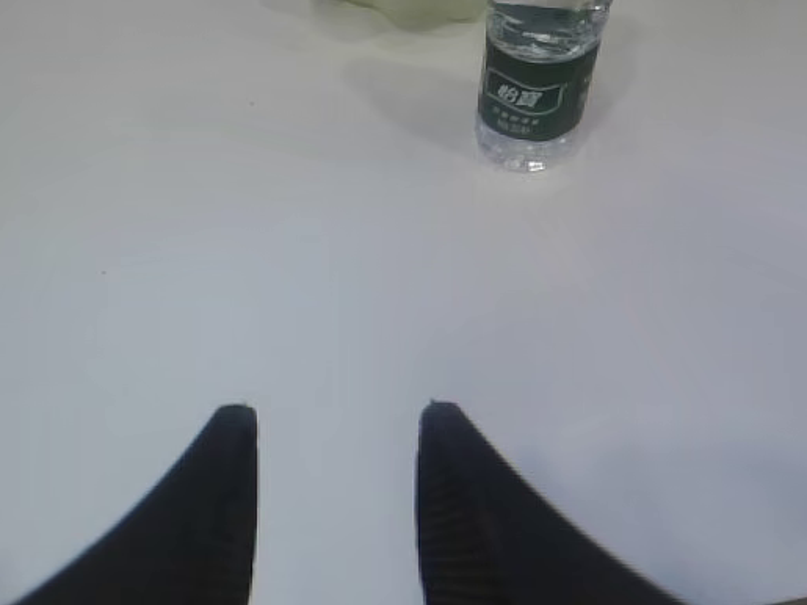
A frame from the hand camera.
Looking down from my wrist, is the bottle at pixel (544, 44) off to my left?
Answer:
No.
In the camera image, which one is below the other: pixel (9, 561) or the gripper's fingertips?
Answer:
Pixel (9, 561).
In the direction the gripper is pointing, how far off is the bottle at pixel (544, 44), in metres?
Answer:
About 0.301 m.
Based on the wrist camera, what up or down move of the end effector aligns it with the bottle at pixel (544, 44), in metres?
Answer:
Up 0.036 m.
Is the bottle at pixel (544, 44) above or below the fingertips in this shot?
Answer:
Above.
